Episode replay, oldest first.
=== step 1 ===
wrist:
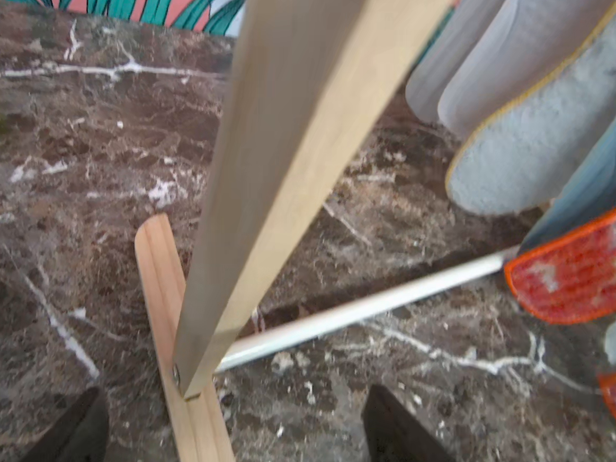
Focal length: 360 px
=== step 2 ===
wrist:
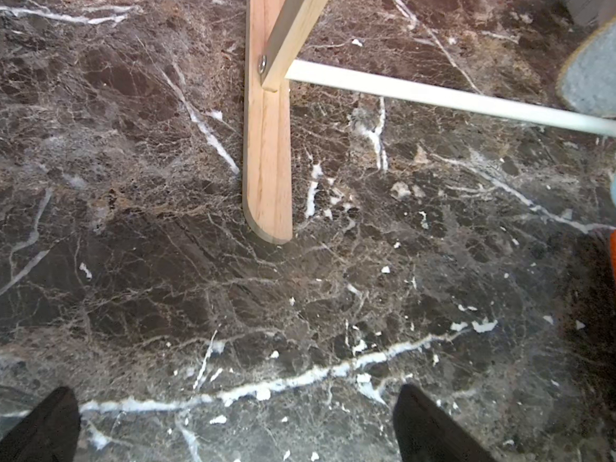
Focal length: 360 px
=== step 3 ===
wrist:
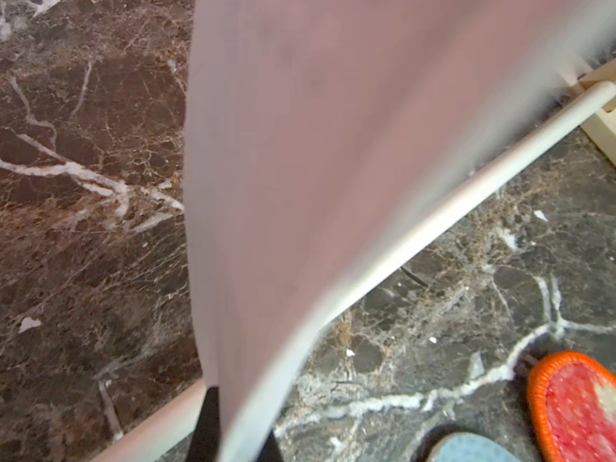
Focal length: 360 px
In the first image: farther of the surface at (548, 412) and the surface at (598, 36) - the surface at (548, 412)
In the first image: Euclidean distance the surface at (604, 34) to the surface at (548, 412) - 0.25 m
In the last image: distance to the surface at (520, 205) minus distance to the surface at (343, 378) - 0.07 m
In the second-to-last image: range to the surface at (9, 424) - 0.15 m
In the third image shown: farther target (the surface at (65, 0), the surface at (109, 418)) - the surface at (65, 0)
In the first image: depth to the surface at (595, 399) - 0.34 m
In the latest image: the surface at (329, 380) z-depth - 0.18 m
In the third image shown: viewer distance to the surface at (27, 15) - 0.17 m
